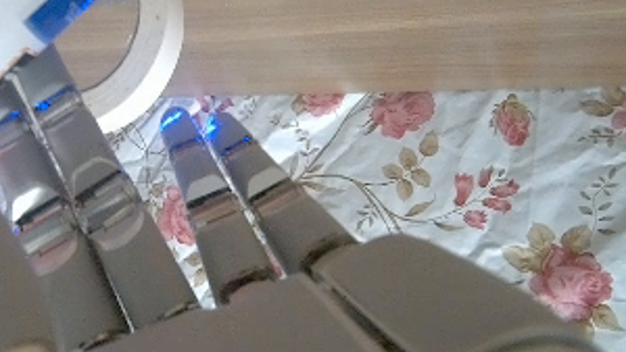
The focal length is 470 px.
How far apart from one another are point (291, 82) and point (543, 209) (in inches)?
10.04

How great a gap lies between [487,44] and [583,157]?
157mm

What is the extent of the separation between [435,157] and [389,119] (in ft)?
0.191

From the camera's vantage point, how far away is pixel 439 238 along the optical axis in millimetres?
520

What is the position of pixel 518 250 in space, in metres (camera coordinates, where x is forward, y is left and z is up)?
(0.508, -0.174, -0.065)

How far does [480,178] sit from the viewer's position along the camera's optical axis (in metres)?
0.528

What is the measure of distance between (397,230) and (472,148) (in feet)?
0.332

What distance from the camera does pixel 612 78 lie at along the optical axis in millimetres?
508

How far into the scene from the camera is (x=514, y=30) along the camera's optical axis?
1.340 ft

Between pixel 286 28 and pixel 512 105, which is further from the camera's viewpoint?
pixel 512 105

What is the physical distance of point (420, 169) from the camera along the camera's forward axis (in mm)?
537

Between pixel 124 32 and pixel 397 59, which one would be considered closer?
pixel 124 32

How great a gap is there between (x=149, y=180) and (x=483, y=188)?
369mm

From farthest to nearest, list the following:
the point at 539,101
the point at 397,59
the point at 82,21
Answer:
the point at 539,101
the point at 397,59
the point at 82,21

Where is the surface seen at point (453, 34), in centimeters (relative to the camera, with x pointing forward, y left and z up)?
(41.3, -9.7, 9.9)

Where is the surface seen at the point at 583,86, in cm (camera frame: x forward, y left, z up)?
(53.1, -23.0, 7.4)

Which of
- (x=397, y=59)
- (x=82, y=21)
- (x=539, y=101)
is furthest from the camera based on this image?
(x=539, y=101)

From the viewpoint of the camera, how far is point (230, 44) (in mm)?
426

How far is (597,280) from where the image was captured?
49.4 cm

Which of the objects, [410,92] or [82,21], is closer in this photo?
[82,21]

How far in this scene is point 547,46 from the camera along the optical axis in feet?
1.433

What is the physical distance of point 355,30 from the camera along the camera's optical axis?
0.402 m

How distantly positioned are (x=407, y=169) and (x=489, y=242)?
9.5cm
